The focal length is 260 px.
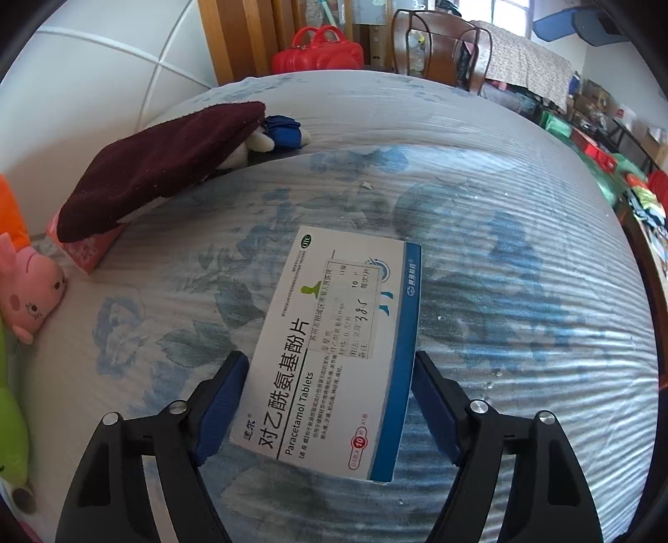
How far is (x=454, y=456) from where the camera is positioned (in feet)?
0.200

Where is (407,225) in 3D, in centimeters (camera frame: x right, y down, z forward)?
(5.3, -4.1, 16.8)

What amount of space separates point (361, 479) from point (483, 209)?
0.201 meters

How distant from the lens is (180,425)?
64mm

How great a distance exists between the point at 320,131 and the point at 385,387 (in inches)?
10.18

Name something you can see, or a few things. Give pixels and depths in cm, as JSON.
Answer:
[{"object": "medicine box", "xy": [334, 355], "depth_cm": 11.0}]

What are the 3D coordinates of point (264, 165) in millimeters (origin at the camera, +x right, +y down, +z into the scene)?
(-57, -104, 203)

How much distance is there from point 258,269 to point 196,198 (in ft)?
0.368

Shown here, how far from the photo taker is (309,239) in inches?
5.74

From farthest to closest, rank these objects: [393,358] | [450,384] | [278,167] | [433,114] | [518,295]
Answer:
[433,114] > [278,167] > [518,295] > [393,358] > [450,384]

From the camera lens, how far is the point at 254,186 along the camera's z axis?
200 millimetres

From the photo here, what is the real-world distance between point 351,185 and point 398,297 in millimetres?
111

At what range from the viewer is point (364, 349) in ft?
0.363

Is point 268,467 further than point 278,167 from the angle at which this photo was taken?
No

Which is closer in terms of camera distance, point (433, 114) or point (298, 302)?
point (298, 302)

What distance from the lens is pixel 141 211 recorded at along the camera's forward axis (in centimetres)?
13.8

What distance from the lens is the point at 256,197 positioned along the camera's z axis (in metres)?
0.193

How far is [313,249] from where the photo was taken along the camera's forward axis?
141 millimetres
